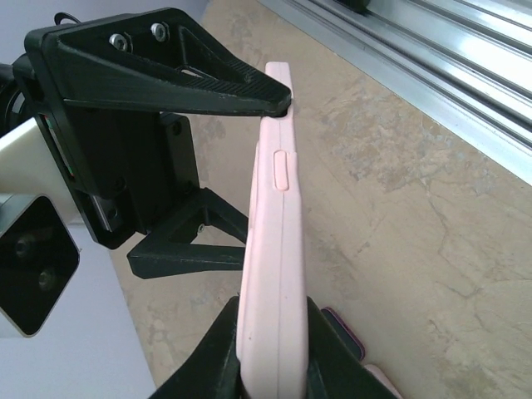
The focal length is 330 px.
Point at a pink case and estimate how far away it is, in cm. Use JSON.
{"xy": [272, 326], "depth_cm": 6.3}
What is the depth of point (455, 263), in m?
0.308
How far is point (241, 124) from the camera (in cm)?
52.8
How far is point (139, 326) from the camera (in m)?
0.726
